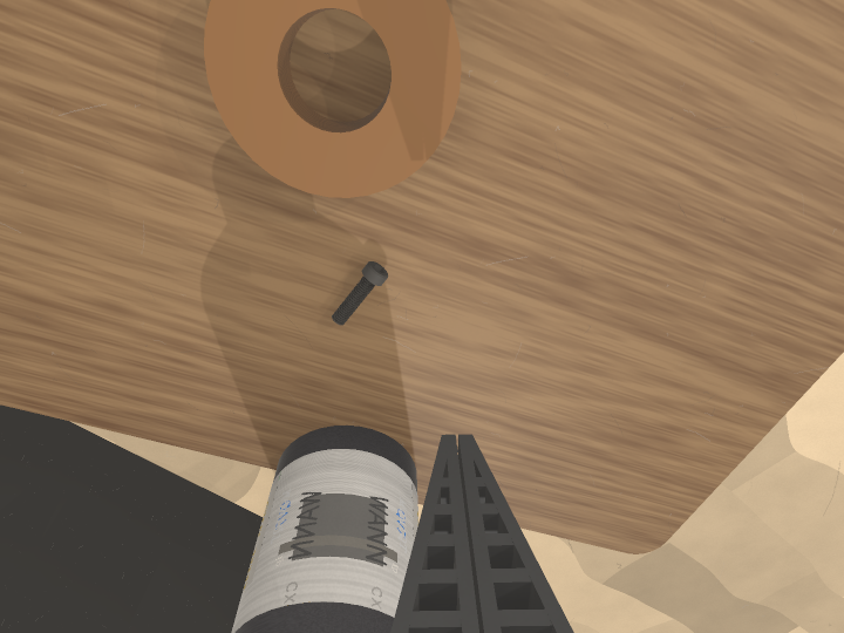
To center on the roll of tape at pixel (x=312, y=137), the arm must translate left.
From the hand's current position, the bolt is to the left.
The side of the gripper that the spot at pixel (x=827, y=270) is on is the right.
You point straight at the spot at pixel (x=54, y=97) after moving twelve centimetres left and eight centimetres up.
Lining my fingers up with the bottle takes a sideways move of four centimetres left.
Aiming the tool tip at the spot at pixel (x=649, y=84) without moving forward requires seven centimetres right and eight centimetres up.
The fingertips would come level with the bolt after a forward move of seven centimetres.
